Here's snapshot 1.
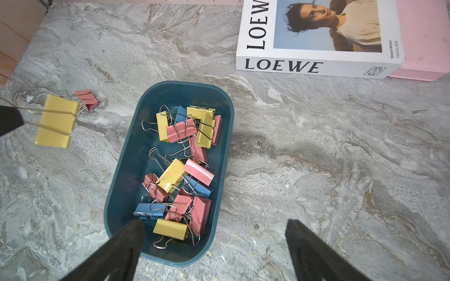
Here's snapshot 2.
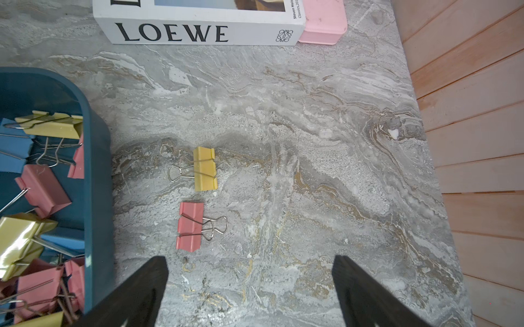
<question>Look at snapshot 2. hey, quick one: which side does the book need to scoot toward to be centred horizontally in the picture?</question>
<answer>right</answer>
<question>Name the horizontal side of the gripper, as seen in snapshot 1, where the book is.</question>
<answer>right</answer>
